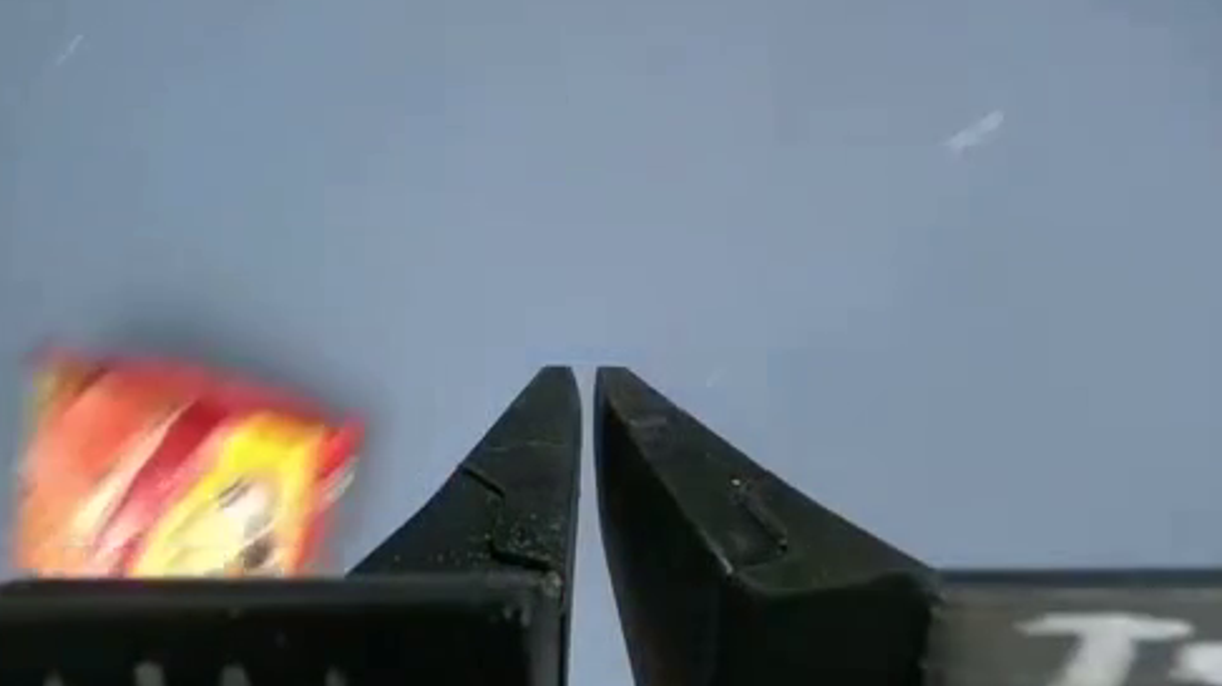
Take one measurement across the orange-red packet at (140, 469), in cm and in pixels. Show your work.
True span ≈ 10.8 cm
Edge pixels: (22, 463), (349, 481)
Apparent span = sqrt((349 - 22)^2 + (481 - 463)^2) = 327 px
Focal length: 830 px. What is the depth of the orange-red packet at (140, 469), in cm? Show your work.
Distance = focal length * true span / apparent span = 830 * 10.8 / 327 = 27.4 cm
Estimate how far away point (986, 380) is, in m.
0.21
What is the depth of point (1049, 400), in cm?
20.8
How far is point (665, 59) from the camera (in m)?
0.25
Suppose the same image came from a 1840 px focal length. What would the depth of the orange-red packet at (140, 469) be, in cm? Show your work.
Distance = focal length * true span / apparent span = 1840 * 10.8 / 327 = 60.8 cm
